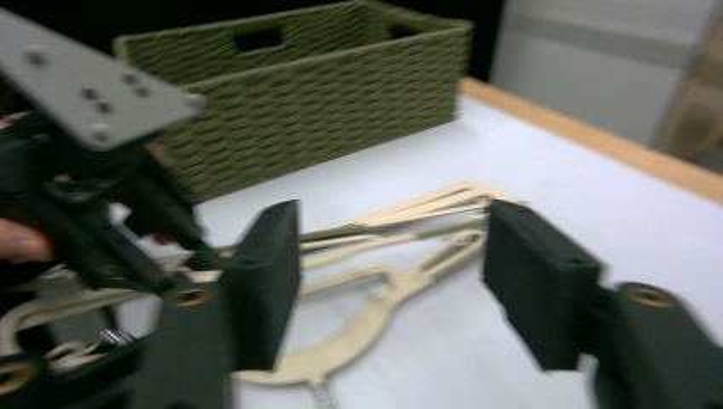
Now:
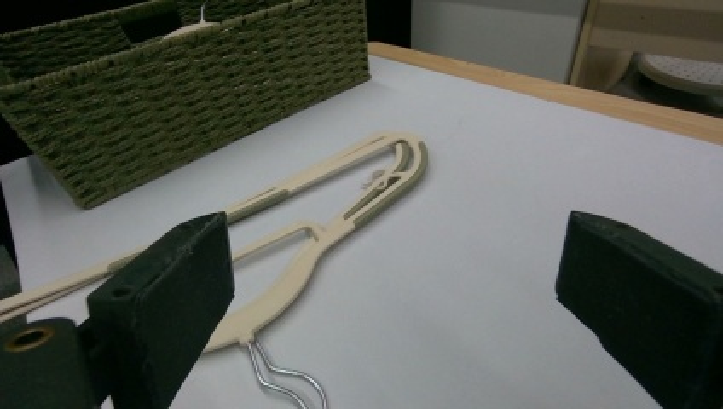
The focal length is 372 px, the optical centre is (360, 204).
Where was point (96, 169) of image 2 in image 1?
[194, 174]
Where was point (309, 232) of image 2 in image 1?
[385, 278]
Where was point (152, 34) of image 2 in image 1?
[255, 46]
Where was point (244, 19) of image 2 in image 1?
[352, 53]
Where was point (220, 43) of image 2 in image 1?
[325, 73]
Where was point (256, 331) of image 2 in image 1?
[326, 374]
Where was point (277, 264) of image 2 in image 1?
[350, 305]
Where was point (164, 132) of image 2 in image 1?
[259, 148]
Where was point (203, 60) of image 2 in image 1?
[306, 87]
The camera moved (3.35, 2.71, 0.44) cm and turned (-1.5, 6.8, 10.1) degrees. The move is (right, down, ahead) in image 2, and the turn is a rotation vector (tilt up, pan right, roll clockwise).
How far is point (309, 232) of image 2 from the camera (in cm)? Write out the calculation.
In image 1: (385, 278)
Lens distortion: small
With the camera's turn undone = (385, 278) rotated by (1.5, -6.8, -10.1) degrees = (353, 266)
Shift in x = 353 - 309 = 44 px
Pixels from centre = 353 - 360 = -7 px
Depth = (focal length × move right - pixels from centre × move ahead) / shift = (372 × 3.35 - (-7) × 0.44) / 44 = (1246.2 - (-3.08)) / 44 = 1249.28 / 44 = 28.4 cm
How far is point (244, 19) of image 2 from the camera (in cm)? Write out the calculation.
In image 1: (352, 53)
Lens distortion: small
With the camera's turn undone = (352, 53) rotated by (1.5, -6.8, -10.1) degrees = (279, 47)
Shift in x = 279 - 244 = 35 px
Pixels from centre = 279 - 360 = -81 px
Depth = (focal length × move right - pixels from centre × move ahead) / shift = (372 × 3.35 - (-81) × 0.44) / 35 = (1246.2 - (-35.64)) / 35 = 1281.84 / 35 = 36.6 cm
